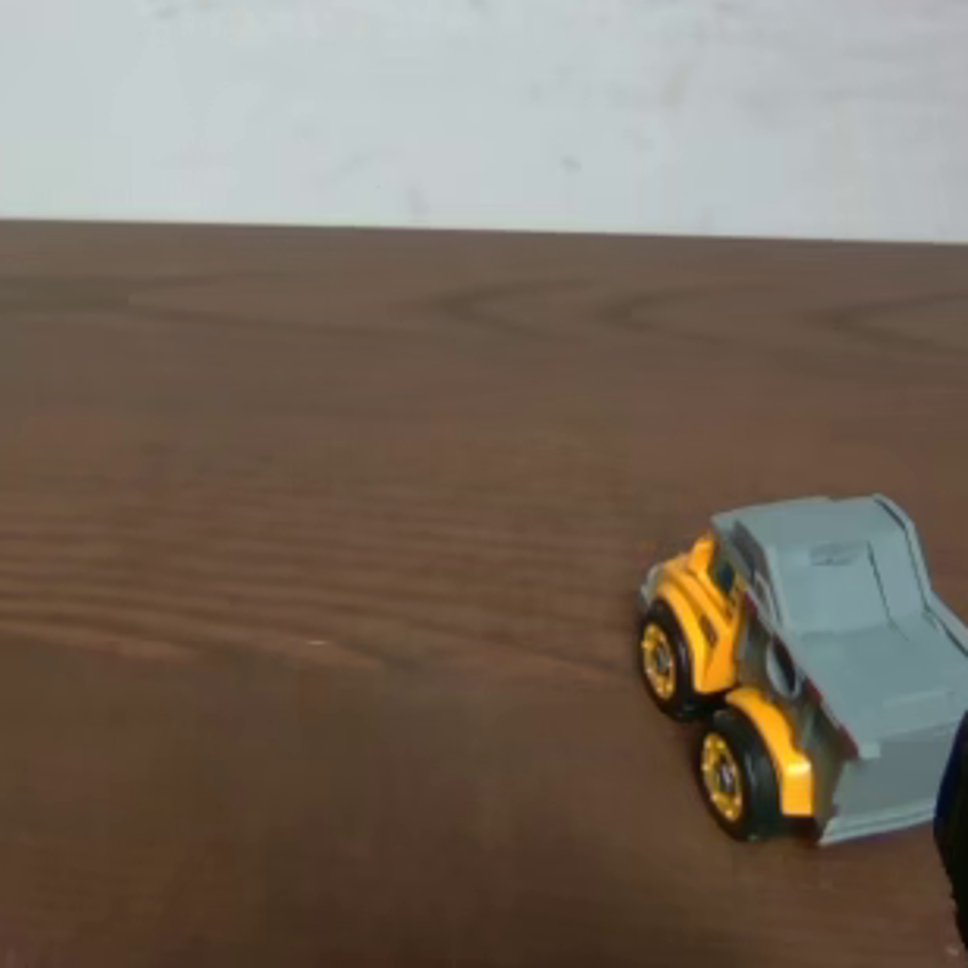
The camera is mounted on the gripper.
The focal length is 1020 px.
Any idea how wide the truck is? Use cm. ~7.7 cm.
